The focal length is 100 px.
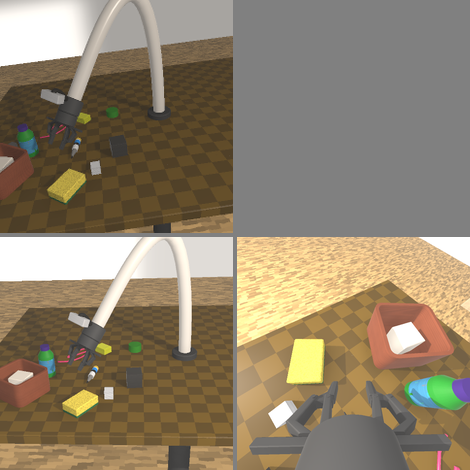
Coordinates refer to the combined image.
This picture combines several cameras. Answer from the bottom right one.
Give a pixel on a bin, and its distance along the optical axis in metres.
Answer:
[421, 322], 0.255 metres

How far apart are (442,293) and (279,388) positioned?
9.271ft

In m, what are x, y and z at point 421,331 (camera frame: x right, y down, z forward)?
(0.175, -0.056, 0.256)

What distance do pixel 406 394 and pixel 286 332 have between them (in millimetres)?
313

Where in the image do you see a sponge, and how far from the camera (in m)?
(306, 362), 0.190 m

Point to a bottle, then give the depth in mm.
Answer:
(439,392), 147 mm

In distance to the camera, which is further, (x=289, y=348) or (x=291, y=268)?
(x=291, y=268)

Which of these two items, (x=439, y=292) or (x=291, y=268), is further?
(x=439, y=292)

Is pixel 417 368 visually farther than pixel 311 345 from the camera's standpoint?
Yes

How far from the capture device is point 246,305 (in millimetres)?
1262

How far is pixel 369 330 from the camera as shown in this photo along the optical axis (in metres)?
0.259

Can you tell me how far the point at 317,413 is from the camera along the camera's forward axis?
18.5cm

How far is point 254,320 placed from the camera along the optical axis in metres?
1.188

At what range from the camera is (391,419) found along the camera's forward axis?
7.72 inches

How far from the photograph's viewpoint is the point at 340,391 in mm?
205

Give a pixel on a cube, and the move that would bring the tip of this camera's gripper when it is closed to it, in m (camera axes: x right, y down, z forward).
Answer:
(282, 413), offset (-0.110, 0.052, 0.023)

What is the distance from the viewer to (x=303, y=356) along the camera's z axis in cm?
19.4

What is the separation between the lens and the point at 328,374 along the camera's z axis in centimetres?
21.6

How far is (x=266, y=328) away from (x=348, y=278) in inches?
59.52

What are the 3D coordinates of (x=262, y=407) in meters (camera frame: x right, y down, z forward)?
(-0.162, 0.097, 0.178)

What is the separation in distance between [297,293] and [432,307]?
2.201 m
